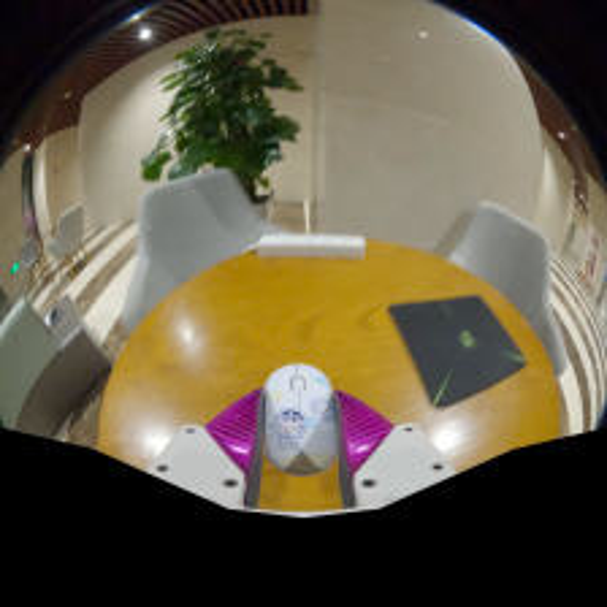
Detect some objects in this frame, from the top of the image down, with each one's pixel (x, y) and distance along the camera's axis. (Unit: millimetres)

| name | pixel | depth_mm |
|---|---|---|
| gray chair | [193, 223] | 936 |
| white rectangular box | [272, 245] | 517 |
| black mouse pad | [459, 348] | 314 |

